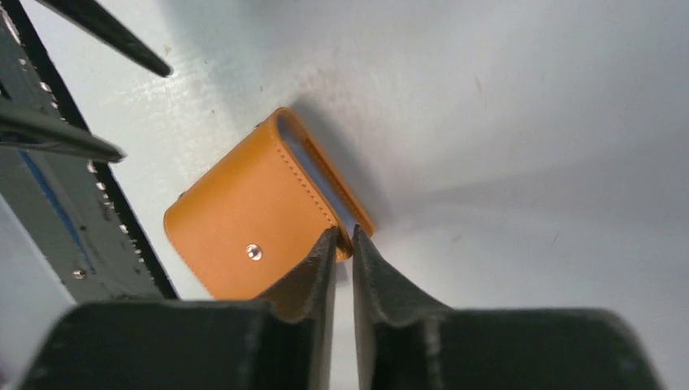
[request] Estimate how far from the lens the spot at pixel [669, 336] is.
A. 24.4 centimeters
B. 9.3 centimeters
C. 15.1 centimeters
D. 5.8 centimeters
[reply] C. 15.1 centimeters
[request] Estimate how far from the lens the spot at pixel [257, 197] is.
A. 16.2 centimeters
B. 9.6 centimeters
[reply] A. 16.2 centimeters
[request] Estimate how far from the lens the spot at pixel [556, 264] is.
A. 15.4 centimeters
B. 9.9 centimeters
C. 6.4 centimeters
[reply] A. 15.4 centimeters
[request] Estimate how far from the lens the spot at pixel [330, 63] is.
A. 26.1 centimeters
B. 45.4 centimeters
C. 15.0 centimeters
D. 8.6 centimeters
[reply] C. 15.0 centimeters
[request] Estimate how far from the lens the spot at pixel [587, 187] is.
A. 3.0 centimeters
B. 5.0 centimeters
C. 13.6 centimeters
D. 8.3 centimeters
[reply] C. 13.6 centimeters
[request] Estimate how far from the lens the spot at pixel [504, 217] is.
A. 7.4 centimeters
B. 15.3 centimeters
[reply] B. 15.3 centimeters
